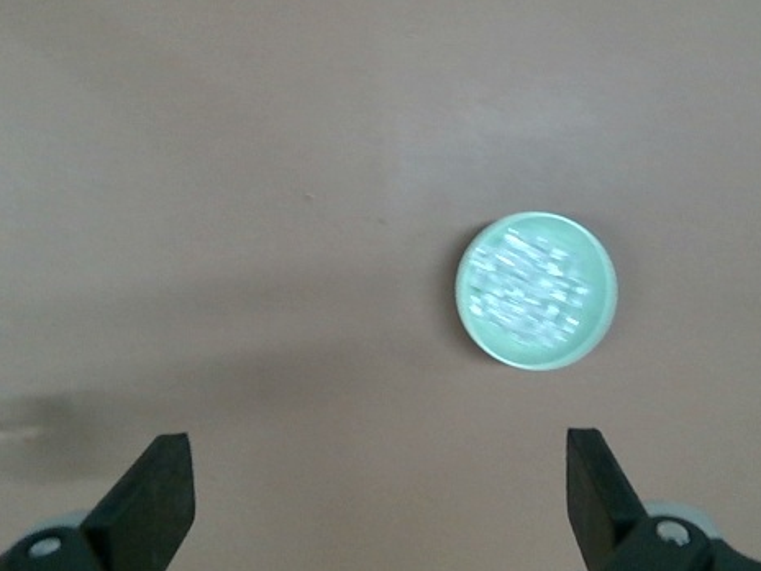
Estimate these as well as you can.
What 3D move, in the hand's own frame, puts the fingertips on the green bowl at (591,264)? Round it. 17 cm right, 4 cm down, 40 cm forward
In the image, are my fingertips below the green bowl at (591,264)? yes
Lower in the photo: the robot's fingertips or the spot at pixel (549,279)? the robot's fingertips
